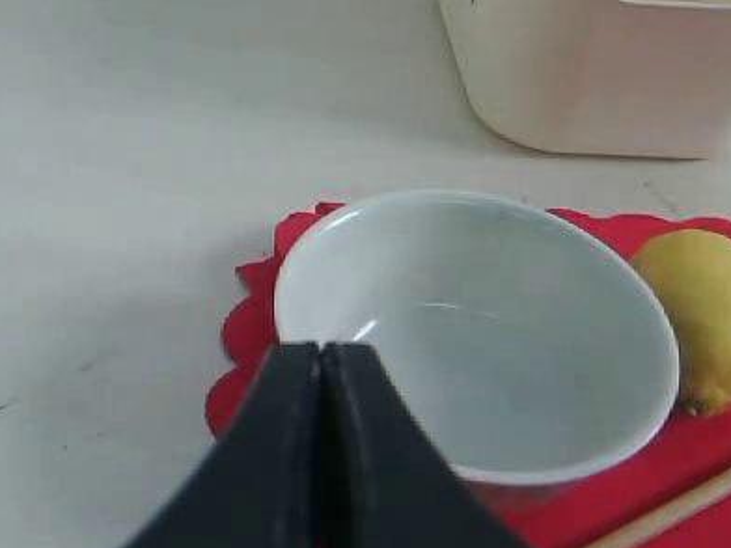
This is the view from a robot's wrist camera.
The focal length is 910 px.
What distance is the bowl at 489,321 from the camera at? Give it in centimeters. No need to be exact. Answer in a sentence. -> Seen from the camera, the bowl at 489,321 lies at a depth of 36 centimeters.
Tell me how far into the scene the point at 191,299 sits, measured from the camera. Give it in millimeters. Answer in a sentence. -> The estimated depth of the point at 191,299 from the camera is 361 millimeters.
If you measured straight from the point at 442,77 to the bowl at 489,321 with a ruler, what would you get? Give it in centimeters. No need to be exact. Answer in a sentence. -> In the real scene, the point at 442,77 and the bowl at 489,321 are separated by 20 centimeters, point to point.
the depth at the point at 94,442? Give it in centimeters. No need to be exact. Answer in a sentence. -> Looking through the camera, the point at 94,442 is about 31 centimeters away.
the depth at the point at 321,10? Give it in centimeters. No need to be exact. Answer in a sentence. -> The point at 321,10 appears at a camera distance of 56 centimeters.
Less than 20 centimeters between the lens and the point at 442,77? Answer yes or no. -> No.
